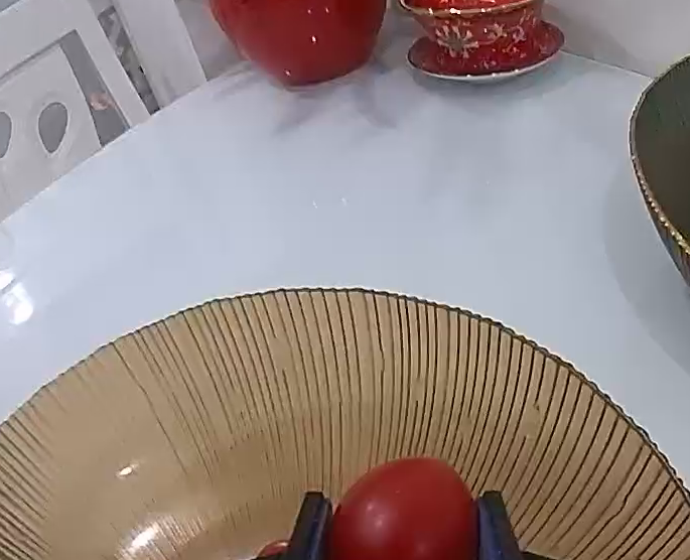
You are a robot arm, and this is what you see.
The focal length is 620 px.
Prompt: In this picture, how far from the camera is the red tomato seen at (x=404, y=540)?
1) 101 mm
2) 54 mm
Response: 1) 101 mm

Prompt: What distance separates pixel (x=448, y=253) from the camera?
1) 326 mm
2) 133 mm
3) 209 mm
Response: 1) 326 mm

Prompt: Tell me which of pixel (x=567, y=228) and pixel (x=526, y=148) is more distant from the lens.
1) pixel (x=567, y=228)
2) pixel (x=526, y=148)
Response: 2) pixel (x=526, y=148)

